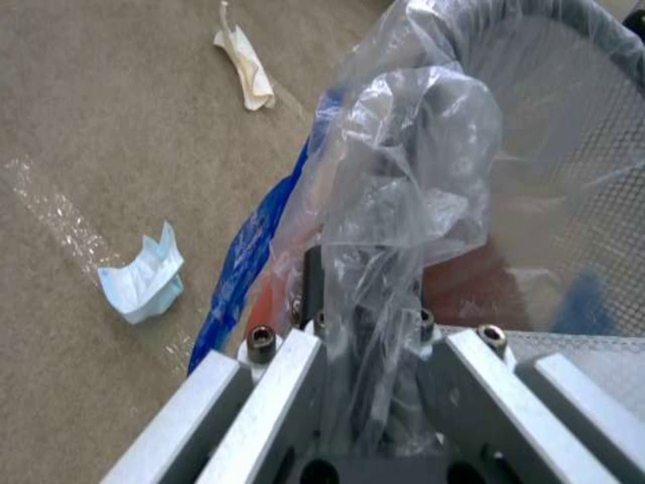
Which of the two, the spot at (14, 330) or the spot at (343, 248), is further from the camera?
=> spot at (14, 330)
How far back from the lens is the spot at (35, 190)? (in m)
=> 0.450
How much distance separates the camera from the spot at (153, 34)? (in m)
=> 0.743
